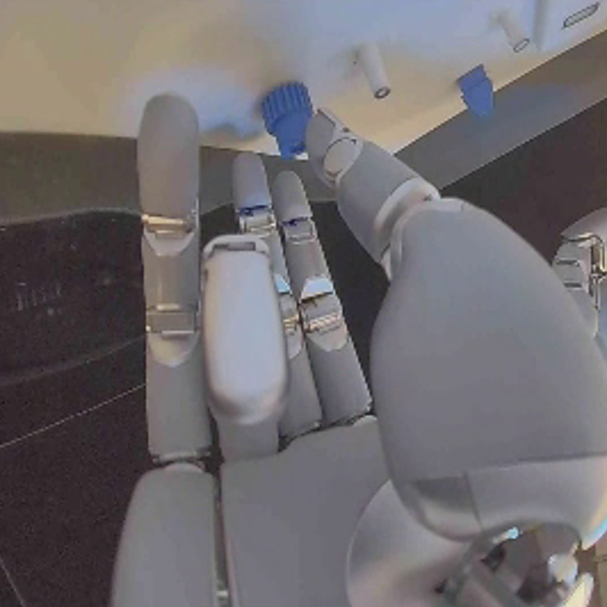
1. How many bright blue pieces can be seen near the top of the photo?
Two
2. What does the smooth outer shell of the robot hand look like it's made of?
It looks like smooth grey plastic or painted metal.
3. Looking at this photo, what's the depth of point (569, 7)?
The camera is 8.3 cm from point (569, 7).
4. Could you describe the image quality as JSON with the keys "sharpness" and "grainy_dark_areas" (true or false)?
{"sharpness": "slightly soft", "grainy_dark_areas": true}
5. What's the camera's distance to the small blue peg located at (288, 106)?
Estimated at 11.5 cm.
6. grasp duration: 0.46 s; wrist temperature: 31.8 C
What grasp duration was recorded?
The recorded grasp duration was 0.46 s.
7. Straight-line distance, point (115, 165) to the small blue peg located at (288, 106)?
Around 8.5 cm.
8. Which is at a greater distance from the camera, point (165, 5) or point (115, 165)?
I'd go with point (115, 165).
